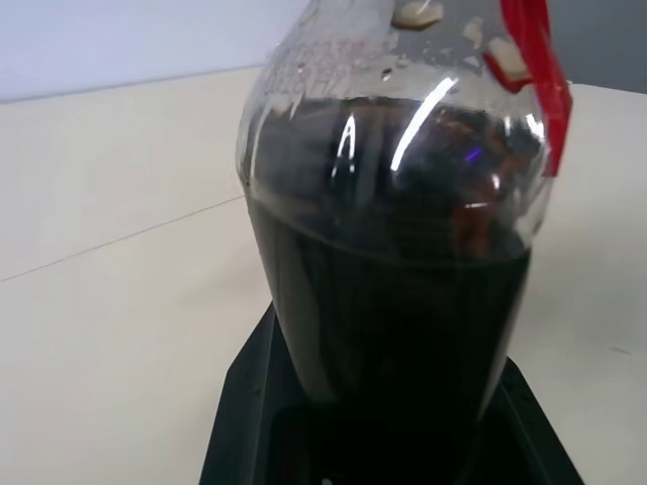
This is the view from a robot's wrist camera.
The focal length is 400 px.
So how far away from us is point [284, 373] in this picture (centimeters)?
6.5 cm from the camera.
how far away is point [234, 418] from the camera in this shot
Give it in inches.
Roughly 2.3 in.
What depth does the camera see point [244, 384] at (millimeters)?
Close to 63 mm.
